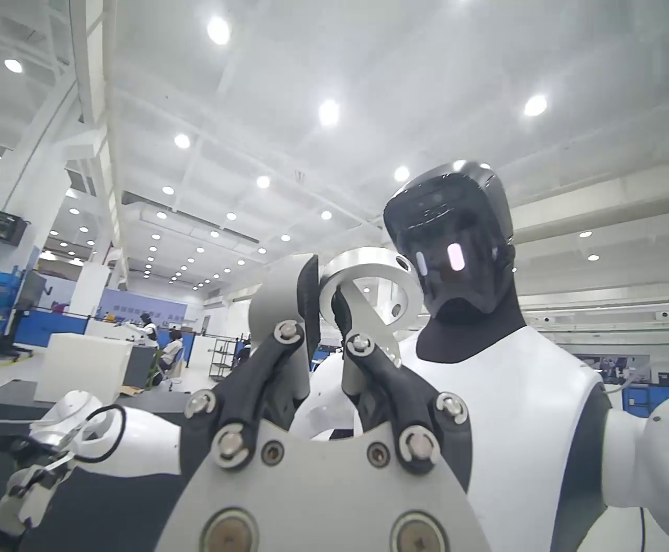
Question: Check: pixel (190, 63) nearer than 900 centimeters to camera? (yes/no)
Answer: Yes.

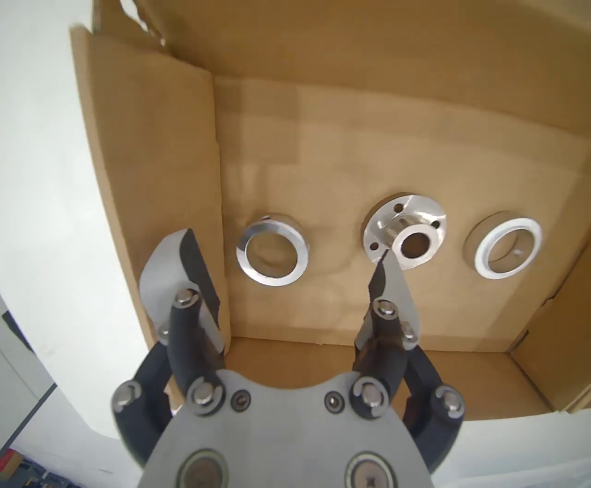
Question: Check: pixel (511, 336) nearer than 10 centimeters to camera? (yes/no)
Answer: No.

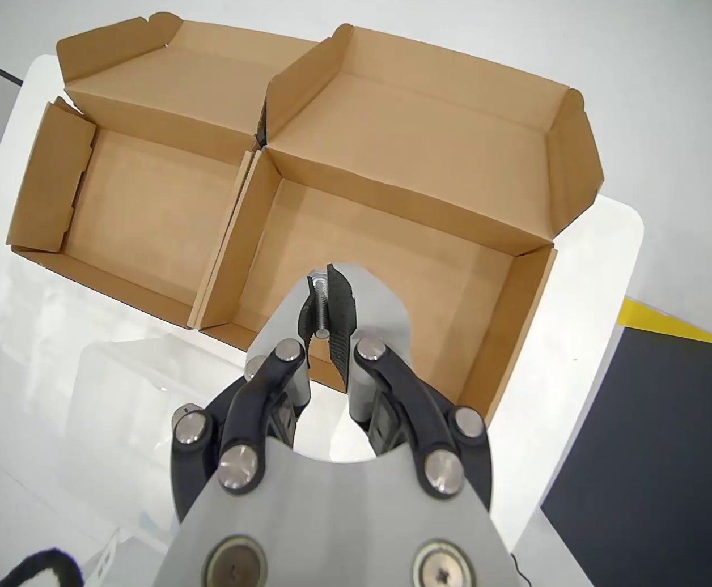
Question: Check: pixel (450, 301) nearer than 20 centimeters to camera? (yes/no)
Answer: No.

